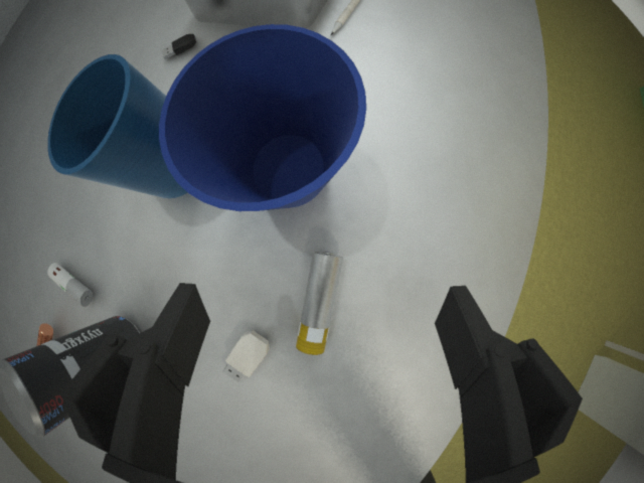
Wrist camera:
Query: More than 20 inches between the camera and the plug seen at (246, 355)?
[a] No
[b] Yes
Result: a
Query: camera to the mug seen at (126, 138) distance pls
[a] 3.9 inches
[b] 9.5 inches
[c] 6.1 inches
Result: a
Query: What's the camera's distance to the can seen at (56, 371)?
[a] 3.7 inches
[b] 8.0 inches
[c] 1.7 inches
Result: a
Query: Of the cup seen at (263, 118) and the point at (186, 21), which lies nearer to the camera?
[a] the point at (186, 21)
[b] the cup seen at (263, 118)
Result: b
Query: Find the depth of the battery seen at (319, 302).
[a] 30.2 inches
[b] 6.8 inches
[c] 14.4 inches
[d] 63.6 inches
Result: b
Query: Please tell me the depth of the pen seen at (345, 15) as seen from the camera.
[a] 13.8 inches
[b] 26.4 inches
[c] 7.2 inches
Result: c
